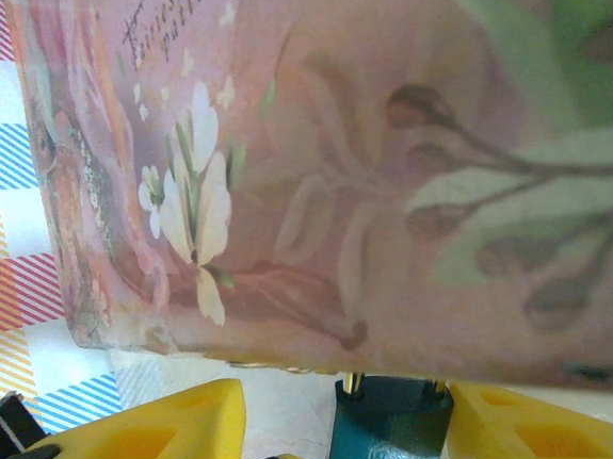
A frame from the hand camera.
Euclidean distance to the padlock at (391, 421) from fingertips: 2 cm
